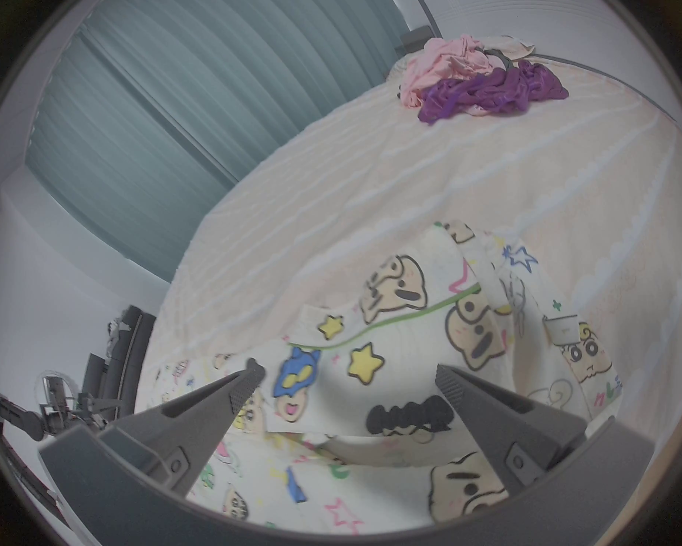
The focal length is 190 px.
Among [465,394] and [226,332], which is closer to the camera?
[465,394]

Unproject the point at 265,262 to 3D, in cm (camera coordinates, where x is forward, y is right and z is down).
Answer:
(29.3, -12.0, -1.7)

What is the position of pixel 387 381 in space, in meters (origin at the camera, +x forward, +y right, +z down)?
(0.094, 0.025, 0.059)

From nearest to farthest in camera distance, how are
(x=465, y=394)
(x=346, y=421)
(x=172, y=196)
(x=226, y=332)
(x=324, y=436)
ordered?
(x=465, y=394) < (x=346, y=421) < (x=324, y=436) < (x=226, y=332) < (x=172, y=196)

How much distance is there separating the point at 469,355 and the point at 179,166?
6.112 feet

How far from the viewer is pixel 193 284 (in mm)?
475

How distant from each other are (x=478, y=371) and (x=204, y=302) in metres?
0.459

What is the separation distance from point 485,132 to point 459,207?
0.169 meters

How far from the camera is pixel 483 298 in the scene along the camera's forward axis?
0.083m

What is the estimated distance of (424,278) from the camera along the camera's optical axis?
0.106m

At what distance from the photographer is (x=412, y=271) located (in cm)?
11.1

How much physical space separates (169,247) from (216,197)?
821mm

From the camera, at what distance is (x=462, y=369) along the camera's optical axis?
0.078 m

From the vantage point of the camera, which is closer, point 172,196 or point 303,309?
point 303,309

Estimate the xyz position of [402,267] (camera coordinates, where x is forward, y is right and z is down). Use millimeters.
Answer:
(117, 38, -4)

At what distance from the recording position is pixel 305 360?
0.138m

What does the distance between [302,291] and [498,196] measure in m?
0.221

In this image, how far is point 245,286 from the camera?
290 mm

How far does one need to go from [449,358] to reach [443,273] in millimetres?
46

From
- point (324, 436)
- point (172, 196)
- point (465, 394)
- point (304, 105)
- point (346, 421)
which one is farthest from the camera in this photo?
point (172, 196)

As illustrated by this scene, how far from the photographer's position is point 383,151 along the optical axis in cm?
29.2

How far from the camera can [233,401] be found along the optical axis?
6.4cm

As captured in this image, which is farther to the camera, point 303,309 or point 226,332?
point 226,332
